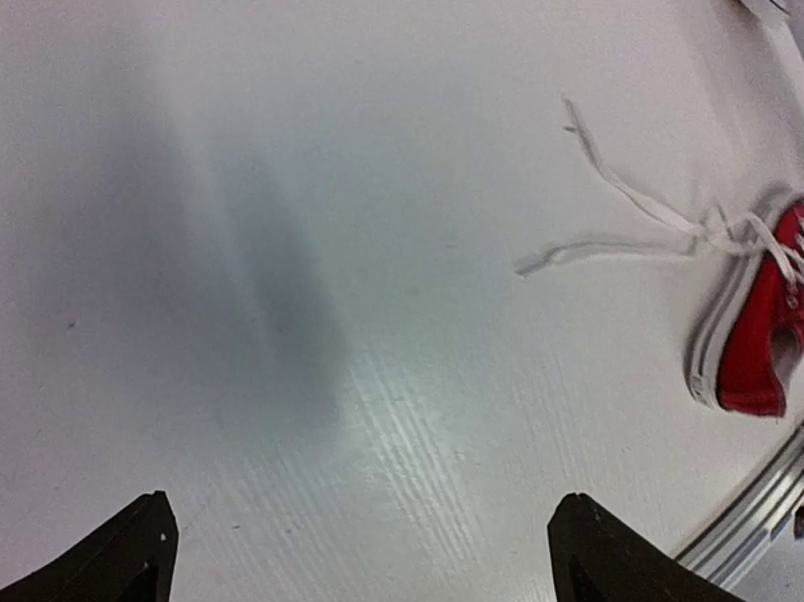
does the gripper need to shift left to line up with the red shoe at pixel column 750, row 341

No

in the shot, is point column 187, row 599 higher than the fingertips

No

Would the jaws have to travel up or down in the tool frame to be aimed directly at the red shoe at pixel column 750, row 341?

Down

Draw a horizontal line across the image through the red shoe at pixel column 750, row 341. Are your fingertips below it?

Yes

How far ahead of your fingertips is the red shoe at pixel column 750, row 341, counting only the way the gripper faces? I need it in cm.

13.8cm

